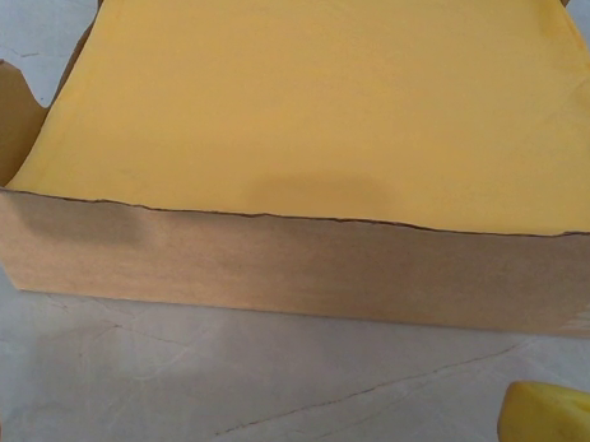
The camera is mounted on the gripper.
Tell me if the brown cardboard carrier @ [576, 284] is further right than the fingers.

yes

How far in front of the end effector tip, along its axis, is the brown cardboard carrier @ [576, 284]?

1.9 inches

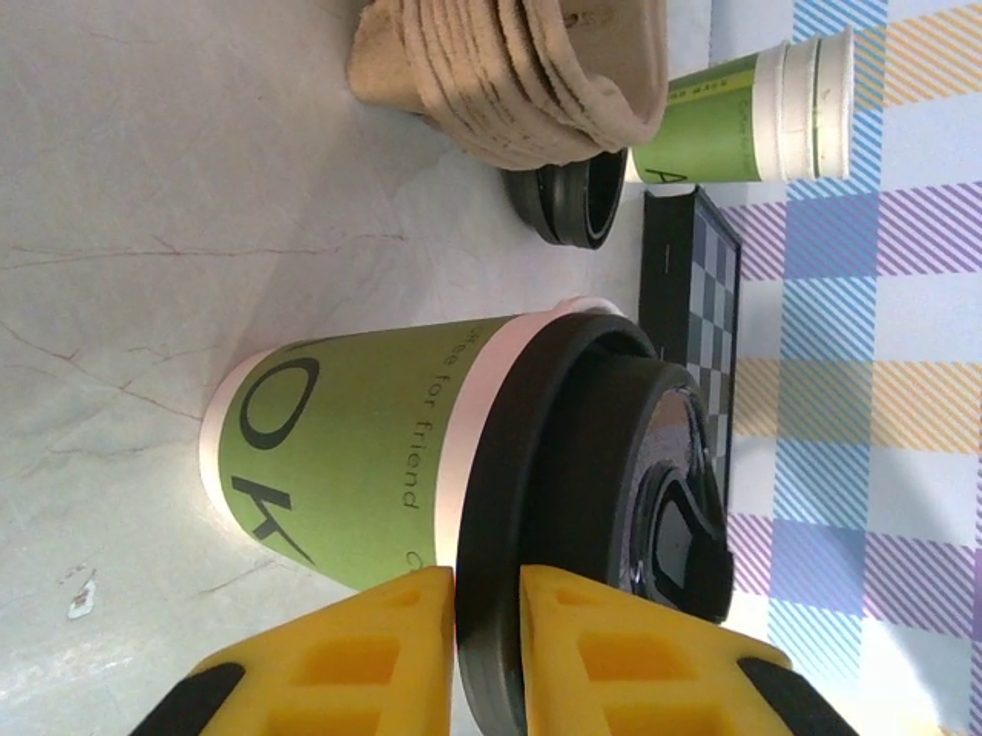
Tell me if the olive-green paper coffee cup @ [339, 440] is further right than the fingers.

no

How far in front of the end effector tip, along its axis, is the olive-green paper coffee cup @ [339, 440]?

1.6 inches

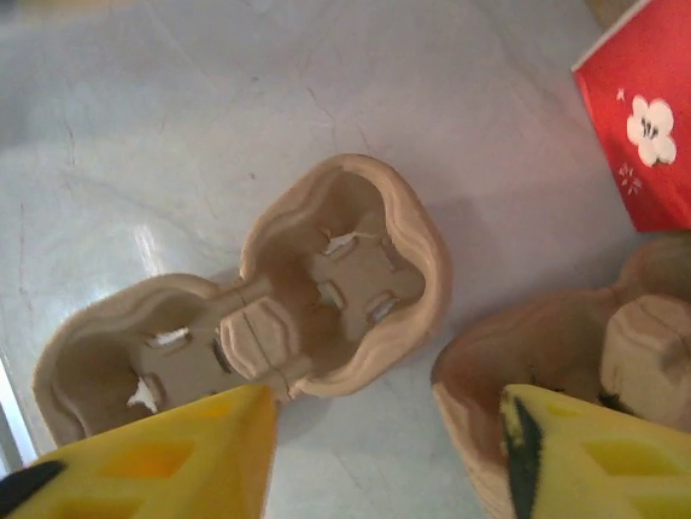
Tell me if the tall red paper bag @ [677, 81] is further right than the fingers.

yes

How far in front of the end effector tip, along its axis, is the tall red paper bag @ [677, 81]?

5.9 inches

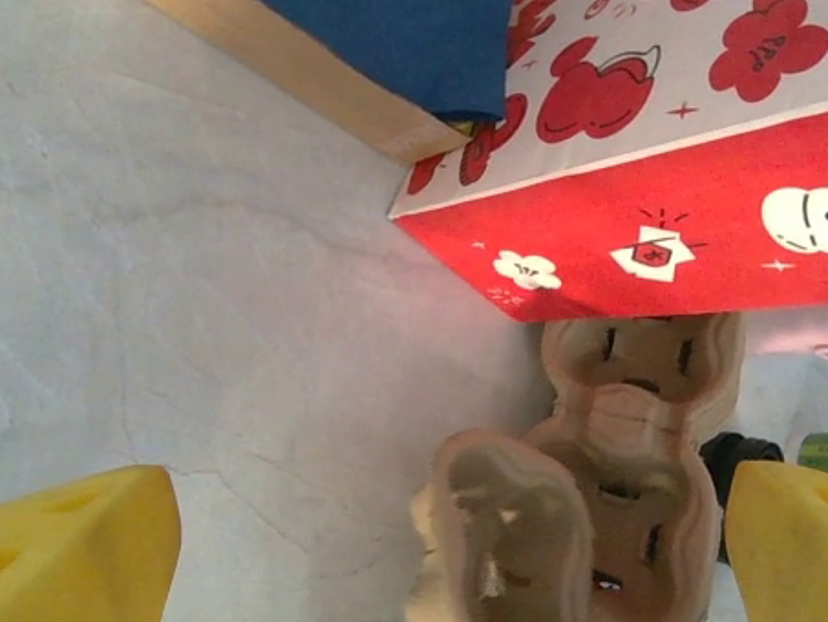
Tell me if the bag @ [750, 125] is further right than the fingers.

yes

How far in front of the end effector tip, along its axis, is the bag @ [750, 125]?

6.3 inches

